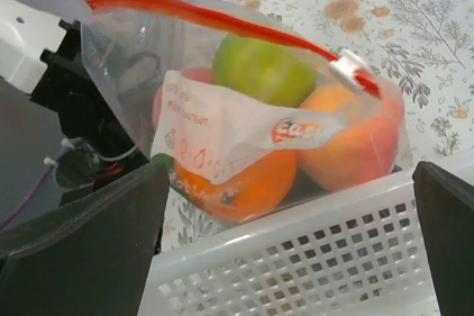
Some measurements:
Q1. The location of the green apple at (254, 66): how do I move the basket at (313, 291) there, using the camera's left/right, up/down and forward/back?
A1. left: 39 millimeters, up: 151 millimeters, back: 7 millimeters

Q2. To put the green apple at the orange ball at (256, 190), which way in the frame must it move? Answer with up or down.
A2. down

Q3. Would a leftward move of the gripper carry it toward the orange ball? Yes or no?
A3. yes

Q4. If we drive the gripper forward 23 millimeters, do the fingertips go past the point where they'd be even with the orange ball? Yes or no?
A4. no

